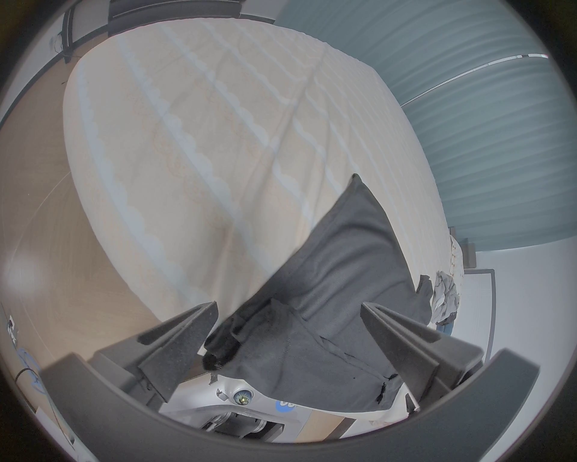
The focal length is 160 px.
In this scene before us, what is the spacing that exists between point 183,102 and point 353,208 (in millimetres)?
258

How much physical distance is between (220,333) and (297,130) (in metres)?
0.26

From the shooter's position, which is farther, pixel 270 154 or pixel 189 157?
pixel 270 154

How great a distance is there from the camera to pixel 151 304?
99 millimetres

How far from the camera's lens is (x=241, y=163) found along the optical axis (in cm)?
14.9

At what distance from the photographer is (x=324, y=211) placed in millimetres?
203

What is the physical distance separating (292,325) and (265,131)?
0.22 m

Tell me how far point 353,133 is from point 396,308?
0.38 metres

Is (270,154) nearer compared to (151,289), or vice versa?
(151,289)

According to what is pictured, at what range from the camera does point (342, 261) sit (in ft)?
0.65

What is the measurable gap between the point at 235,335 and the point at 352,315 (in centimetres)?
16.4

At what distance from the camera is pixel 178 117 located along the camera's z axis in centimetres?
11.7

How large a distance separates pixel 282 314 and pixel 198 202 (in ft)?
0.43

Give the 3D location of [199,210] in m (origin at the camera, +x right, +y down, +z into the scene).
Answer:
(-0.077, -0.018, 0.125)

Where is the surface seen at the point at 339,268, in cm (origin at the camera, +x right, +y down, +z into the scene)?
(6.7, 4.8, 19.3)

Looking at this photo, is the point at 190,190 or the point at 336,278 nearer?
the point at 190,190

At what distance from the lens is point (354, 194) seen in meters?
0.23

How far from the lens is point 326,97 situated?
0.25 m

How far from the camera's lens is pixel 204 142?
0.429ft

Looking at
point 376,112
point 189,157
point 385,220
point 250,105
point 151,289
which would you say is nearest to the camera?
point 151,289

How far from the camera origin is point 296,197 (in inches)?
7.10

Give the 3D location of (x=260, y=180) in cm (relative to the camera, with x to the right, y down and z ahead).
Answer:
(-2.8, -5.2, 15.2)

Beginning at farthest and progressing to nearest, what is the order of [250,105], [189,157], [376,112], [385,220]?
[376,112], [385,220], [250,105], [189,157]
